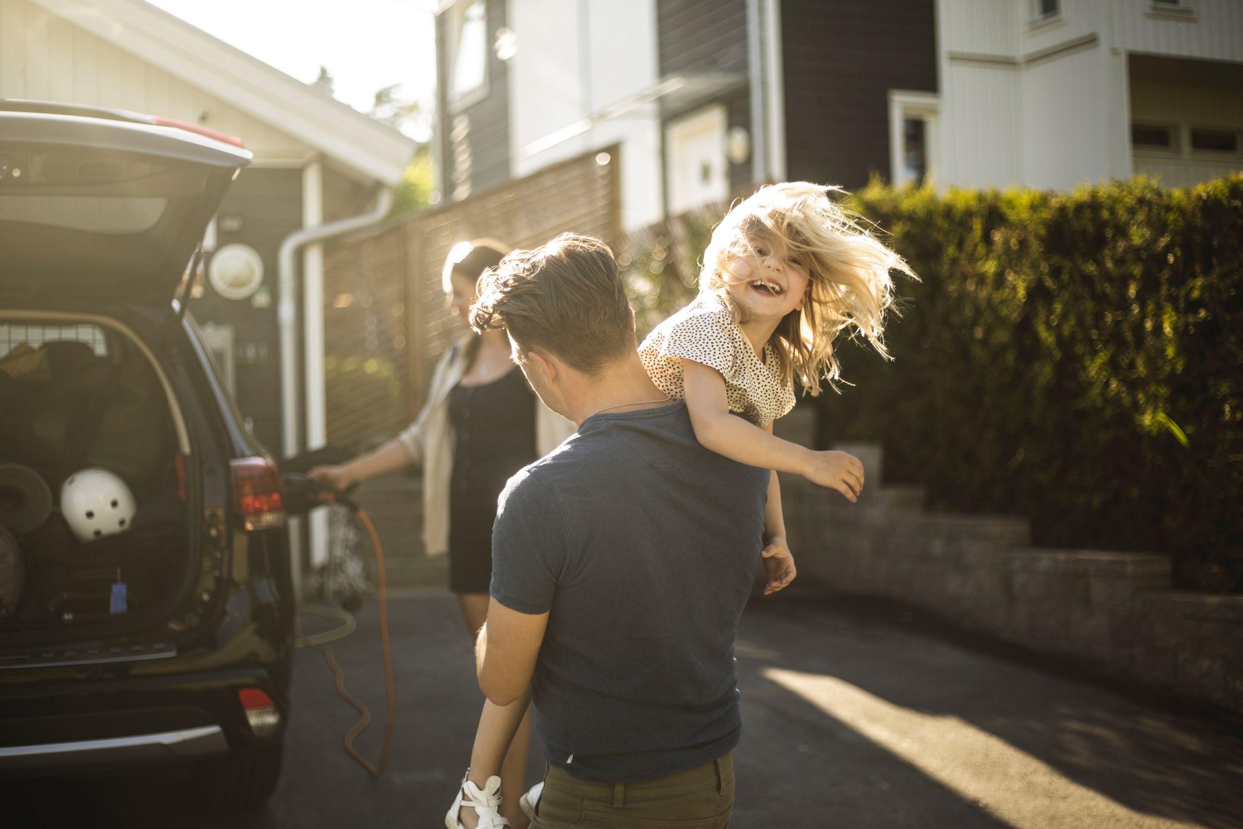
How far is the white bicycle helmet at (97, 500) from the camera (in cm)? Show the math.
Endpoints: (59, 505), (136, 505)
Physical size ≈ 25.4 cm
Size in the image = 136 - 59 = 77 px
Focal length ≈ 1080 px
Depth = focal length * physical size / size in the image = 1080 * 25.4 / 77 = 356.3 cm
